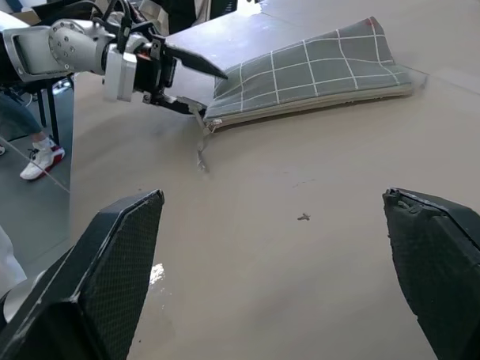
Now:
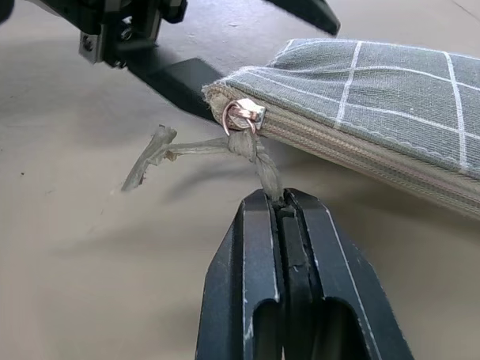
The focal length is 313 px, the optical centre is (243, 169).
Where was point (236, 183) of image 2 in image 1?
[245, 162]
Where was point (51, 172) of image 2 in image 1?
[157, 181]
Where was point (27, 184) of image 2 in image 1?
[147, 188]
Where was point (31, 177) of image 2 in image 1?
[148, 185]
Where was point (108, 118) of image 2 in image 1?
[178, 154]
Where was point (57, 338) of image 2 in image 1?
[178, 230]
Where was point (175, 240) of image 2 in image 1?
[221, 188]
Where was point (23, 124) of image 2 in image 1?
[136, 167]
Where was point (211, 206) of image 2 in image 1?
[235, 173]
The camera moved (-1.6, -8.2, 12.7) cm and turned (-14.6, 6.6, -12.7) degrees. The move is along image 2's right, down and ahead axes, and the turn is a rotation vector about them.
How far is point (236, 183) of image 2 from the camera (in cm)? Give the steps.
Same point in image 1: (245, 162)
Lens distortion: small
Corrected for the turn = (245, 162) rotated by (14.6, -6.6, 12.7) degrees = (219, 77)
Disparity in y = 77 - 183 = -106 px
Pixels from centre = 77 - 169 = -92 px
Depth = (focal length · move down - pixels from centre · move ahead) / disparity = (313 · (-8.2) - (-92) · 12.7) / (-106) = (-2566.6 - (-1168.4)) / (-106) = -1398.2 / (-106) = 13.2 cm
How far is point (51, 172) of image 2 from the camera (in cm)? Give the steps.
Same point in image 1: (157, 181)
Lens distortion: small
Corrected for the turn = (157, 181) rotated by (14.6, -6.6, 12.7) degrees = (122, 74)
Disparity in y = 74 - 172 = -98 px
Pixels from centre = 74 - 169 = -95 px
Depth = (focal length · move down - pixels from centre · move ahead) / disparity = (313 · (-8.2) - (-95) · 12.7) / (-98) = (-2566.6 - (-1206.5)) / (-98) = -1360.1 / (-98) = 13.9 cm
